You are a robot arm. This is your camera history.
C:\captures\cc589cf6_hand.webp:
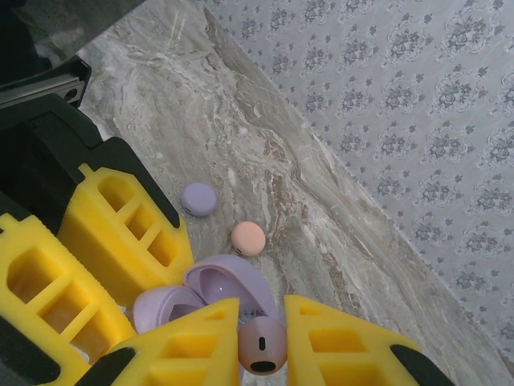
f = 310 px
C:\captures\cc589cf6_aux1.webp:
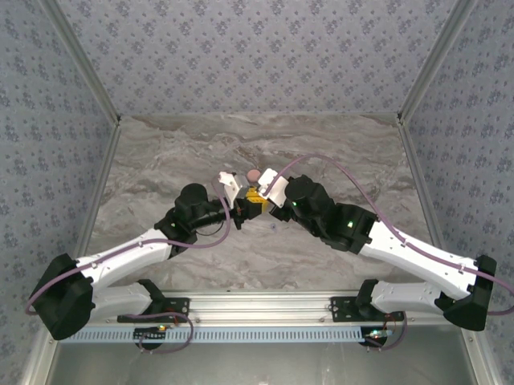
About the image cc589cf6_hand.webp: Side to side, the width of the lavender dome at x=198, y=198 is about 5cm.
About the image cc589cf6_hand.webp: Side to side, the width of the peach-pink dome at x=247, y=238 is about 5cm.
